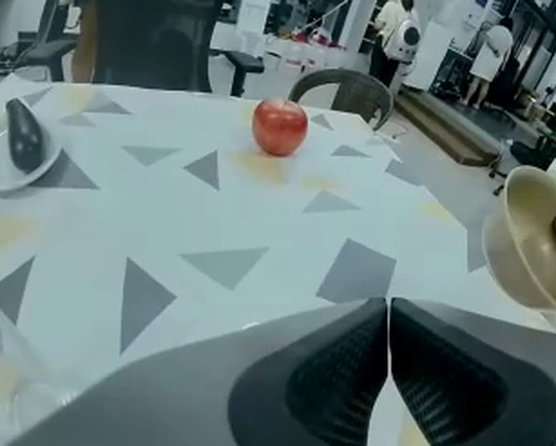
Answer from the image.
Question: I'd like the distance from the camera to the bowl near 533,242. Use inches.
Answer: 6.2in from the camera.

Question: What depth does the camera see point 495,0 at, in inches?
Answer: Point 495,0 sits about 99.7in away.

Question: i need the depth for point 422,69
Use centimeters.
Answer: Approximately 300.9cm.

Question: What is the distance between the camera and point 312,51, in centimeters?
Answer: I'd say 296.7cm.

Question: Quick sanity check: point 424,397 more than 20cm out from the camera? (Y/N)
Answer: N

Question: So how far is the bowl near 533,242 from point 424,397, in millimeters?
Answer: roughly 175mm

